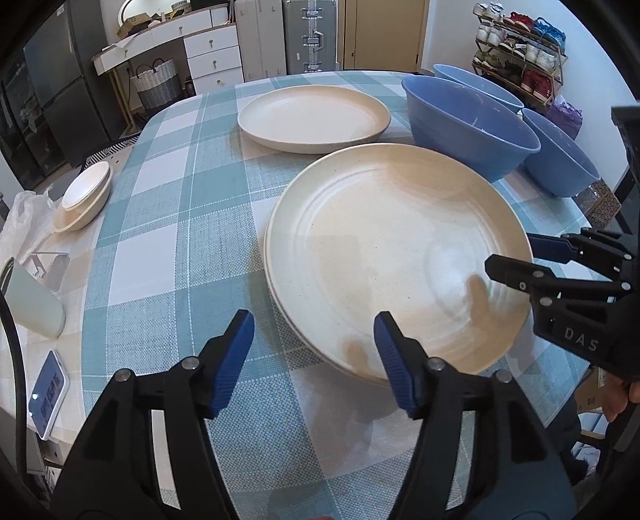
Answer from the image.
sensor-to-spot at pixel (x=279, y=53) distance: 1.59 m
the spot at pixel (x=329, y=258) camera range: 0.21 m
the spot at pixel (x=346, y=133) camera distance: 0.35 m
